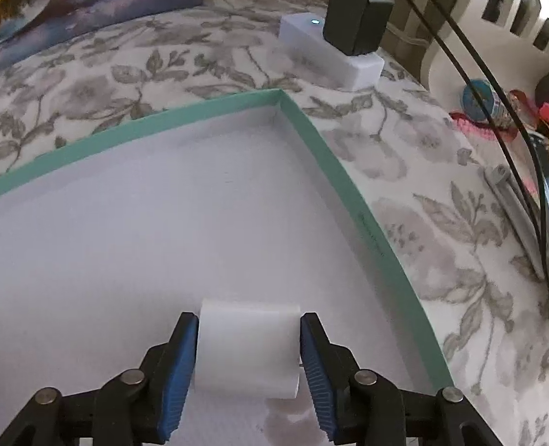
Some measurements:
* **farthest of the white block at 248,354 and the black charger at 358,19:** black charger
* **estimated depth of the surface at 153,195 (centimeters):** 17.0
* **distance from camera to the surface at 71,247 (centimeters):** 14.7
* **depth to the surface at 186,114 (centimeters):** 17.5
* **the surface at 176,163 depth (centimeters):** 18.3
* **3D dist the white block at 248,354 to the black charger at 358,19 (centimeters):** 25.1
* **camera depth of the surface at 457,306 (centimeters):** 16.2
